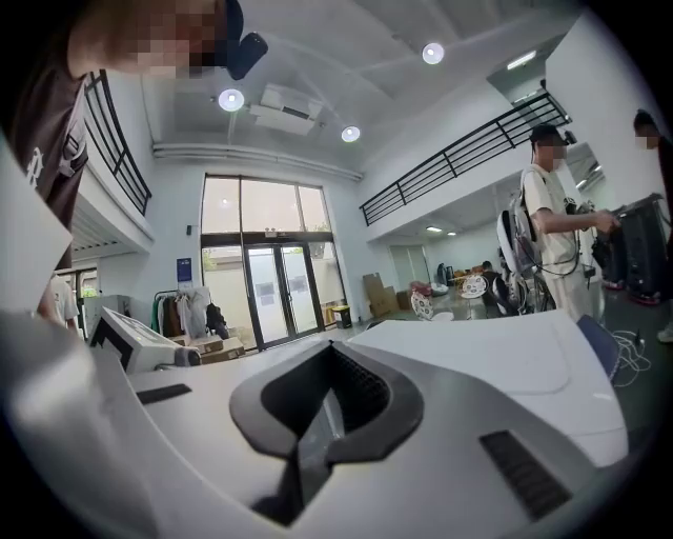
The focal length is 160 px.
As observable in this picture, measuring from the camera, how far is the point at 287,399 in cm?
6.7

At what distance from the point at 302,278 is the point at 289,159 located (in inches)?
128.56

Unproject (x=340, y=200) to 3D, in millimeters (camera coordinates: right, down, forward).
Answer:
(182, -2095, 4765)

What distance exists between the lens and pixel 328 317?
4143 mm

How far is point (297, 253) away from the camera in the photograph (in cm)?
409.6

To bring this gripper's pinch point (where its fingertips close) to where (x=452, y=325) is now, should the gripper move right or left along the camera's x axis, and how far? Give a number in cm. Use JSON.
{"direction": "right", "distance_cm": 26.5}

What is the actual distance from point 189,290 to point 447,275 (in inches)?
278.97

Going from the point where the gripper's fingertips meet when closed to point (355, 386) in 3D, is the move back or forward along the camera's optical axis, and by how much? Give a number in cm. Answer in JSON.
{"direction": "back", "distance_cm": 3.0}

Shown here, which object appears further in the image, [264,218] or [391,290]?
[391,290]

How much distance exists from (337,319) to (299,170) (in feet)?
14.490

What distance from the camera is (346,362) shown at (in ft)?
0.282

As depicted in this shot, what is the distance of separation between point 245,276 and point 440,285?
5792 mm

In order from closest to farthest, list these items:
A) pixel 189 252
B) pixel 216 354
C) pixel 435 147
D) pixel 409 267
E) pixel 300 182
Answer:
pixel 216 354, pixel 189 252, pixel 435 147, pixel 300 182, pixel 409 267

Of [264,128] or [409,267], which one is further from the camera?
[409,267]

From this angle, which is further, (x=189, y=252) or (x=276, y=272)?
(x=276, y=272)

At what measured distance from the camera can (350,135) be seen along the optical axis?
3524 millimetres

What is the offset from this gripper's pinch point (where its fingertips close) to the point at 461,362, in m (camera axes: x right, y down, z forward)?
(0.178, 0.076, 0.056)

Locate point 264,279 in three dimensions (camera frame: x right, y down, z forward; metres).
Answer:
(-1.637, 0.284, 3.548)

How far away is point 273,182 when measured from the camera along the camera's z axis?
405.8 cm

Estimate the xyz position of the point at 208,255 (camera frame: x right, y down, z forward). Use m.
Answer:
(-2.746, -0.265, 2.951)

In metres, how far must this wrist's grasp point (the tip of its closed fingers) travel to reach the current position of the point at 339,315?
4.115

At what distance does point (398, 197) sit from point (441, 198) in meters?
1.211

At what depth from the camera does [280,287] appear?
369.9 cm

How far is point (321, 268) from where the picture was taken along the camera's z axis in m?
4.326

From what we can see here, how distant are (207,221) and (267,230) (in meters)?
1.438

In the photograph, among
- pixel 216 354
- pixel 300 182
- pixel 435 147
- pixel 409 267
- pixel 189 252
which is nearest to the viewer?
pixel 216 354

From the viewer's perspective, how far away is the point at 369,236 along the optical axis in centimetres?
496.7
